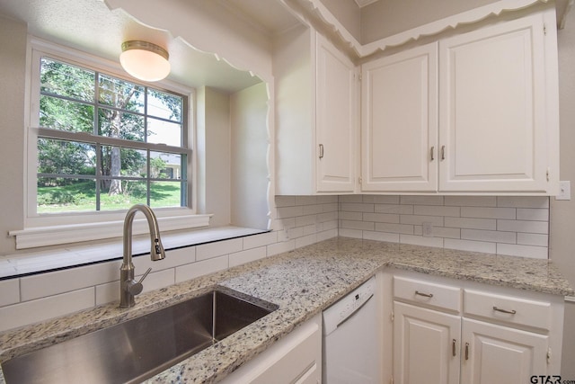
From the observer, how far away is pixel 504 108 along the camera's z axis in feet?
4.61

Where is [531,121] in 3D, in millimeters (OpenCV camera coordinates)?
(1260, -362, 1354)

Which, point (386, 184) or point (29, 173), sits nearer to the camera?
point (29, 173)

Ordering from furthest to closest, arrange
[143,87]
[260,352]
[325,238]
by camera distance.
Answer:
[325,238]
[143,87]
[260,352]

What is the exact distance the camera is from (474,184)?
1.48 meters

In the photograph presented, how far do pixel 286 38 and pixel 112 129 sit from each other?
1081 millimetres

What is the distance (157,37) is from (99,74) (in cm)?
44

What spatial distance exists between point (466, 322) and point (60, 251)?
1881mm

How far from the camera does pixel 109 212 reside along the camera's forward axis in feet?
4.30

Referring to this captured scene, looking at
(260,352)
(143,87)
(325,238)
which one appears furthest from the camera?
(325,238)

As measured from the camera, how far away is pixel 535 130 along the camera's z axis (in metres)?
1.34

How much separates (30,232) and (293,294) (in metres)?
1.06

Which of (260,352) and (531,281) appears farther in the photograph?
(531,281)

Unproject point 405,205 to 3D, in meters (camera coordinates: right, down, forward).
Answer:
(0.90, 0.10, 2.00)

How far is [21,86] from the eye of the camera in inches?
40.7

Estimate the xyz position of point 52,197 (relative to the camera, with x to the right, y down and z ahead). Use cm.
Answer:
(-105, 2, 117)

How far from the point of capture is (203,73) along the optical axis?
1.49 meters

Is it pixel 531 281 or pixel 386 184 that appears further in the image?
pixel 386 184

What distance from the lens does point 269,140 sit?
1581mm

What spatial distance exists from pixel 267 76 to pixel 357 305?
1.34 meters

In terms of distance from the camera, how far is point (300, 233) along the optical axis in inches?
73.0

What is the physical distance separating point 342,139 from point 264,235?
0.78 metres

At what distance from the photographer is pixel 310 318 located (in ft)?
3.12
